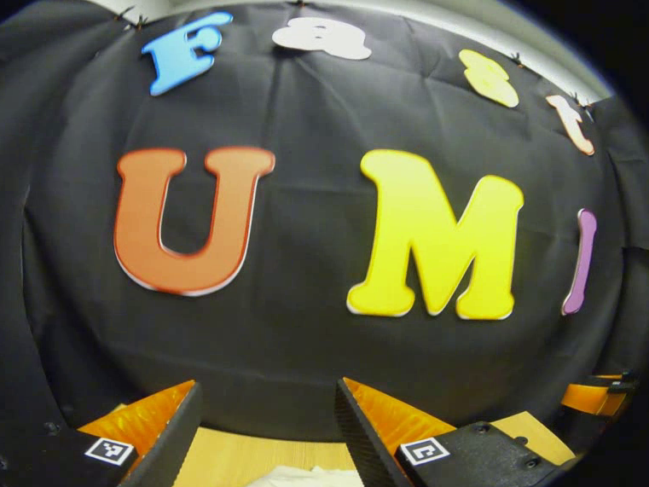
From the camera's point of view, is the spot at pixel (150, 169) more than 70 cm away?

no

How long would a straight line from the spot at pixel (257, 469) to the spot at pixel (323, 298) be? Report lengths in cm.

38 cm

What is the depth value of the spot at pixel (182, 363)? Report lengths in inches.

15 in

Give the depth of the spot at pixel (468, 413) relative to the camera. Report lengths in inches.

17 in

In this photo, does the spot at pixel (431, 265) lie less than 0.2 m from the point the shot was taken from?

no

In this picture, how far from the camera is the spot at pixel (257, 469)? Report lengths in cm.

31 cm

